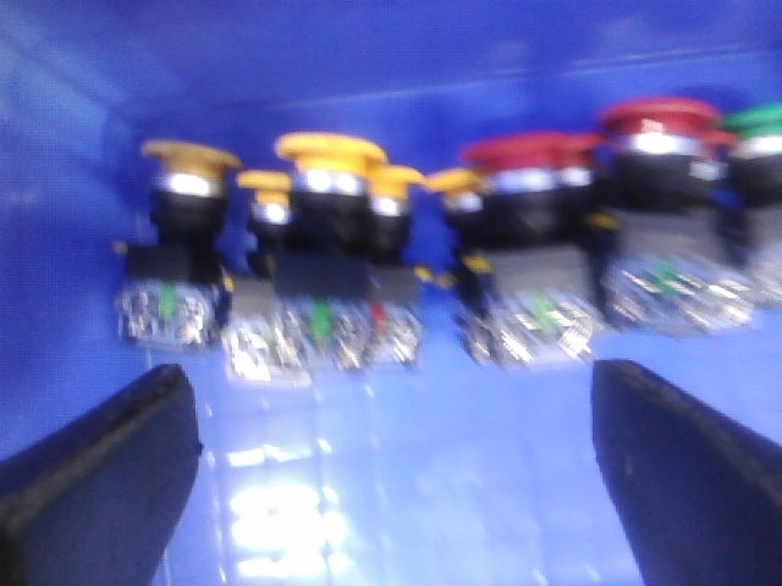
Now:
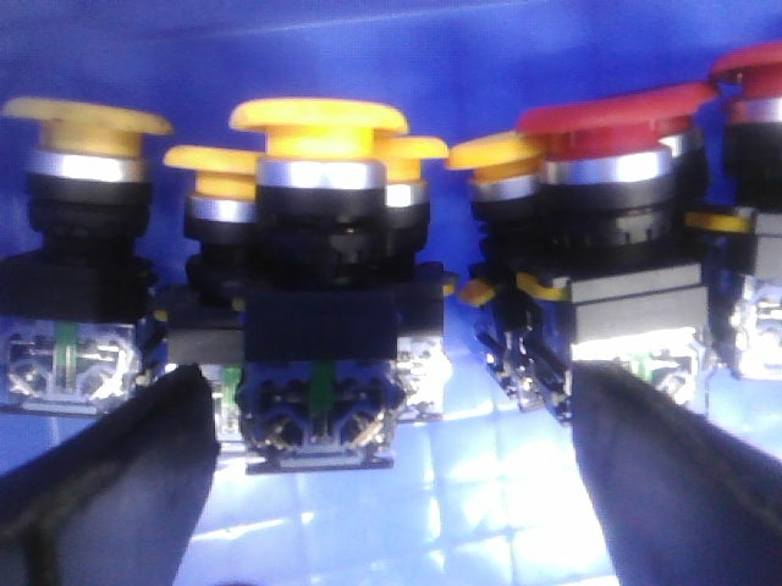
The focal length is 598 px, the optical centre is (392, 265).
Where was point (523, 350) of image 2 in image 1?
[475, 318]
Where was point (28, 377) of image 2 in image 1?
[141, 326]
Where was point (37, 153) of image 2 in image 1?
[159, 178]
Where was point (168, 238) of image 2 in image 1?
[237, 241]
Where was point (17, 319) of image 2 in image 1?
[139, 285]
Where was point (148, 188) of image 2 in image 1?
[225, 202]
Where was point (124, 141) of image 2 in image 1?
[212, 169]
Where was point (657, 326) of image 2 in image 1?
[554, 289]
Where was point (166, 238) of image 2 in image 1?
[234, 241]
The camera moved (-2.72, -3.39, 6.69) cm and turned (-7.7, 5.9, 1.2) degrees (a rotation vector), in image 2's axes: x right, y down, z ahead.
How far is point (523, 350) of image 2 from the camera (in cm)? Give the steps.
Same point in image 1: (475, 318)
Lens distortion: small
Corrected for the turn = (475, 318) rotated by (7.7, -5.9, -1.2) degrees = (413, 236)
Shift in y = 236 - 350 = -114 px
Pixels from centre = 236 - 265 = -29 px
Depth = (focal length · move down - pixels from centre · move ahead) / shift = (598 · (-3.39) - (-29) · 6.69) / (-114) = (-2027.22 - (-194.01)) / (-114) = -1833.21 / (-114) = 16.1 cm
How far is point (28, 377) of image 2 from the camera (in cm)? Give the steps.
Same point in image 1: (141, 326)
Lens distortion: small
Corrected for the turn = (141, 326) rotated by (7.7, -5.9, -1.2) degrees = (67, 253)
Shift in y = 253 - 377 = -124 px
Pixels from centre = 253 - 265 = -12 px
Depth = (focal length · move down - pixels from centre · move ahead) / shift = (598 · (-3.39) - (-12) · 6.69) / (-124) = (-2027.22 - (-80.28)) / (-124) = -1946.94 / (-124) = 15.7 cm
